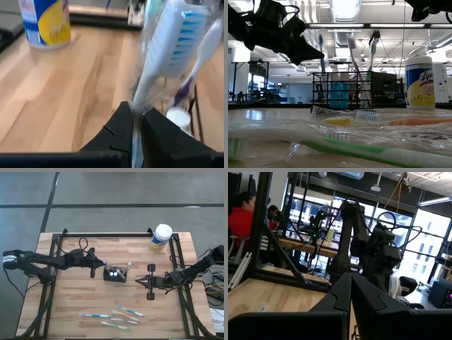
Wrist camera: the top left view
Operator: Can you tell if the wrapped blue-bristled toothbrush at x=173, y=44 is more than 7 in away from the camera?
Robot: No
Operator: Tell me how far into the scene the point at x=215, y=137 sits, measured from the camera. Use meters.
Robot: 0.322
